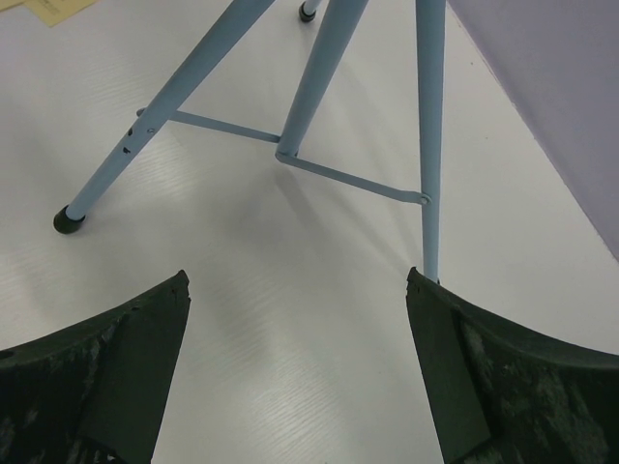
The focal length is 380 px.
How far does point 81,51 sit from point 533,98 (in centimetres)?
52.0

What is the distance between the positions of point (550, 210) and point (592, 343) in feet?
0.53

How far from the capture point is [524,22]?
0.45m

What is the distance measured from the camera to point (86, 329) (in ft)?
0.30

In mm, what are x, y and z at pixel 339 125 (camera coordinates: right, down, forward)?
(31, -121, 421)

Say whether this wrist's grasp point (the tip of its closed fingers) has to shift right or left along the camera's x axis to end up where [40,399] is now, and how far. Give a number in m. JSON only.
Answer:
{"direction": "left", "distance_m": 0.043}

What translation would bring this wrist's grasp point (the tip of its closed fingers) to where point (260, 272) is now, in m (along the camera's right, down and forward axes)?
(-0.042, 0.016, 0.207)

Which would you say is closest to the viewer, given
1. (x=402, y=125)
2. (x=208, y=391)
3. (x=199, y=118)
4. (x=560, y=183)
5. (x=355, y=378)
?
(x=208, y=391)

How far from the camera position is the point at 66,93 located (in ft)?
1.16

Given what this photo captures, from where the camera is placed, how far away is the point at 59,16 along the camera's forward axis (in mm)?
373

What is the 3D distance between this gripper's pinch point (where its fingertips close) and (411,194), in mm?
156

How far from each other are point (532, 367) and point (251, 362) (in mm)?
297

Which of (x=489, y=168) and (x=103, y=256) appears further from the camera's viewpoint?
(x=489, y=168)

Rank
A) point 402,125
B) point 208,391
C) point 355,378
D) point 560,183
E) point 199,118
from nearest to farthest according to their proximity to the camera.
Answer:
point 208,391 → point 355,378 → point 199,118 → point 402,125 → point 560,183

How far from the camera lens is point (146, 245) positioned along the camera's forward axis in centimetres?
33.7

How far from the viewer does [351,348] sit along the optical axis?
1.177 ft

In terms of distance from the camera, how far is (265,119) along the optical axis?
15.74 inches

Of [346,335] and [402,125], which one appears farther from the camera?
[402,125]

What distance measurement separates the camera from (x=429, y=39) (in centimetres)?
17.9

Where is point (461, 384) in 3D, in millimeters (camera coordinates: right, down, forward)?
(38, 38, 96)

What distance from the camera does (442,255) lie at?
410 millimetres

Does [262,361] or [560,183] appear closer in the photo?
[262,361]

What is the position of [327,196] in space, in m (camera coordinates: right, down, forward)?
(0.016, -0.039, 0.394)

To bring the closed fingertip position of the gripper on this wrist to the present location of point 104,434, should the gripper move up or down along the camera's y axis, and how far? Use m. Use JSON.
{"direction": "down", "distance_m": 0.027}

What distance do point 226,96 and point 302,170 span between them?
0.365ft

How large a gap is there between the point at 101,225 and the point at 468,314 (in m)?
0.33

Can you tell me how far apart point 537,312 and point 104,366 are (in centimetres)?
45.2
